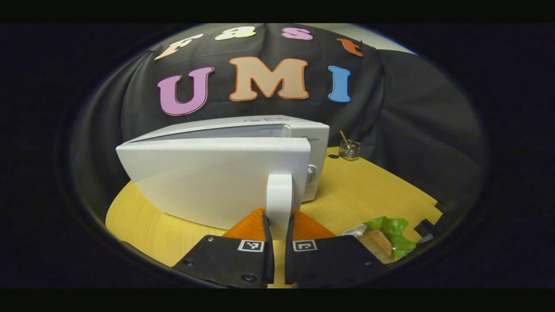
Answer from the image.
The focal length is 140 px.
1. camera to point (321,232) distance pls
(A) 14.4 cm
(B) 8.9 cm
B
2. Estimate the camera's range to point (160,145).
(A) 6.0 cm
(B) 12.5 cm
B
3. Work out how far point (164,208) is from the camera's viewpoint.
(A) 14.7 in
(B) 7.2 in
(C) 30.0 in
B
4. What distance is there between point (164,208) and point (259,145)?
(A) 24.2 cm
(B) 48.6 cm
A
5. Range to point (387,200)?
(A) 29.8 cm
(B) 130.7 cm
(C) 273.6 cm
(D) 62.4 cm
A
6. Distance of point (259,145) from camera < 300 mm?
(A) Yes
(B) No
A
